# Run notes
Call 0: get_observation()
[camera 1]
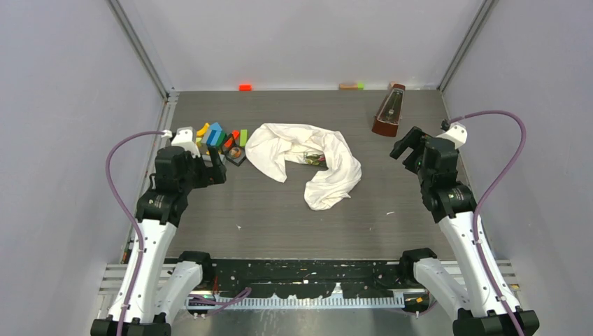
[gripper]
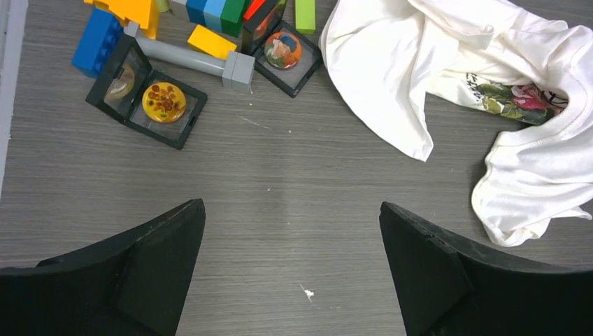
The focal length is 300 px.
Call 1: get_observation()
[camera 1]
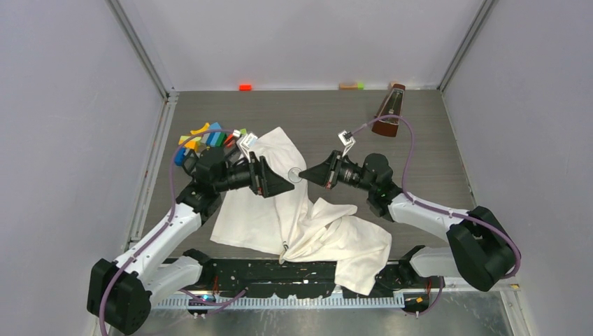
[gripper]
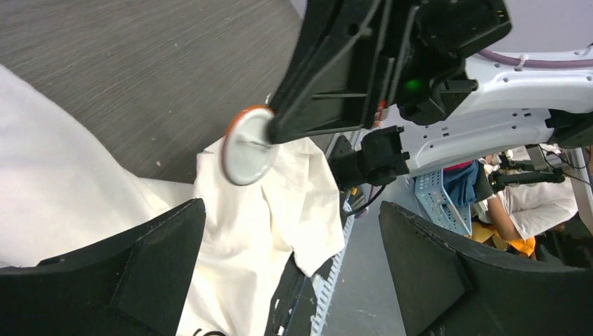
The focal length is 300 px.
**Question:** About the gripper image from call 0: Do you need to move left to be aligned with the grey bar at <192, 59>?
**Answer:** yes

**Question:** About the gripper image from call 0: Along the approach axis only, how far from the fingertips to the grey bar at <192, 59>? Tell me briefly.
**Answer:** 21.9 centimeters or so.

